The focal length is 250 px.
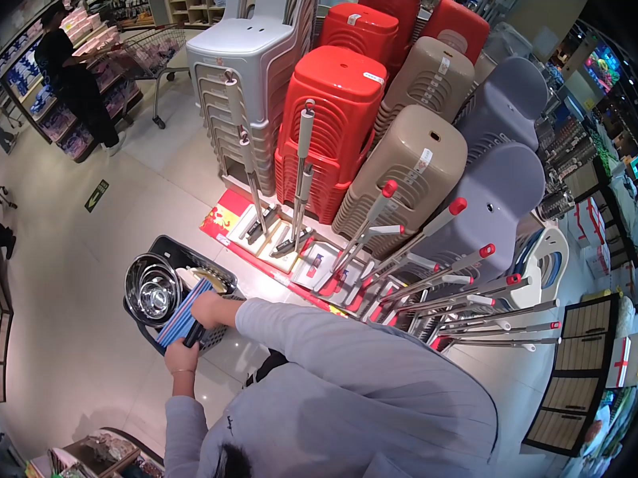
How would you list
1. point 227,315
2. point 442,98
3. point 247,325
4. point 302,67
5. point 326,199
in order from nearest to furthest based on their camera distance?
point 247,325, point 227,315, point 302,67, point 442,98, point 326,199

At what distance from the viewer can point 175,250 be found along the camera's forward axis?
1.043 meters

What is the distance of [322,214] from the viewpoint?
4.156 ft

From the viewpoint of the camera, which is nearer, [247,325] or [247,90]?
[247,325]

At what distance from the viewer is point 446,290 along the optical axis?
3.570 ft

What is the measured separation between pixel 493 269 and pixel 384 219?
0.493 m

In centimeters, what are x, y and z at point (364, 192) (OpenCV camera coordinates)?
(17.6, -17.8, 93.2)

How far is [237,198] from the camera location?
4.998 feet

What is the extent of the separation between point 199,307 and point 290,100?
687 millimetres

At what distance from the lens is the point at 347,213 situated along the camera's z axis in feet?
3.606

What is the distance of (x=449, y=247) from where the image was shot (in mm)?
810

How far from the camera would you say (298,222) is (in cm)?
98.3

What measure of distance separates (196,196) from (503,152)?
68.17 inches

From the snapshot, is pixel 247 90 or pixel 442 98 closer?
pixel 247 90

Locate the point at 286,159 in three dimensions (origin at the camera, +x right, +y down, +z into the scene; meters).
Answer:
(-0.131, -0.329, 0.974)

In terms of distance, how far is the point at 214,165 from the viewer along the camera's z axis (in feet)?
5.045

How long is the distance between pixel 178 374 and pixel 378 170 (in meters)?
0.844

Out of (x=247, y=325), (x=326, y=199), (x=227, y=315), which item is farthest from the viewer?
(x=326, y=199)

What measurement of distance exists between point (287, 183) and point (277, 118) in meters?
0.329

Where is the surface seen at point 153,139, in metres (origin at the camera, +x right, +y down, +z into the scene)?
(-1.326, -0.824, 1.551)

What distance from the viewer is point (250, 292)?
137.9cm

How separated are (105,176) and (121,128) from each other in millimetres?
507
